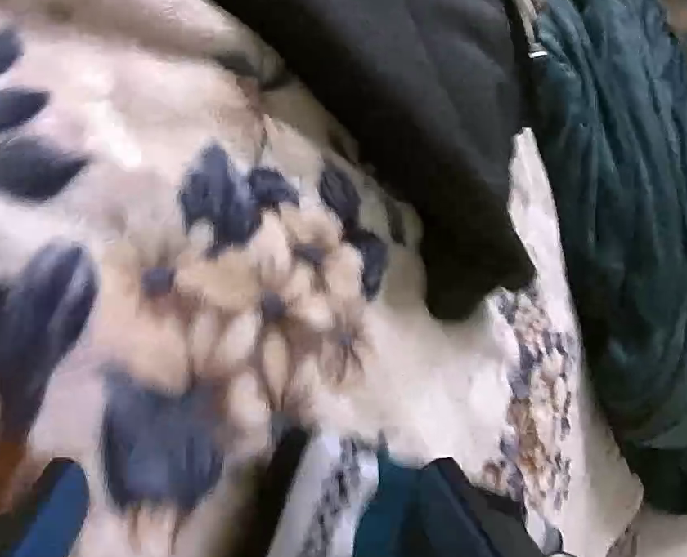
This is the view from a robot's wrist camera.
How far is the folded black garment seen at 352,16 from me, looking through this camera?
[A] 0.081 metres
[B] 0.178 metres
B

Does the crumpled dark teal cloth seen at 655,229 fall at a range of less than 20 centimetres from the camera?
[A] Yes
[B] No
B

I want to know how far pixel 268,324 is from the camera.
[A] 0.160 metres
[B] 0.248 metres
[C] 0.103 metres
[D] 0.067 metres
A

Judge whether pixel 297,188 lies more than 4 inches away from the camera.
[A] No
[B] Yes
B

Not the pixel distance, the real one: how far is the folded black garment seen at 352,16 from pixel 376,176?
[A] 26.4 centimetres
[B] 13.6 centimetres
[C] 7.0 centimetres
C

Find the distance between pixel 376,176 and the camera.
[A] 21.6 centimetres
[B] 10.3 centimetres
A

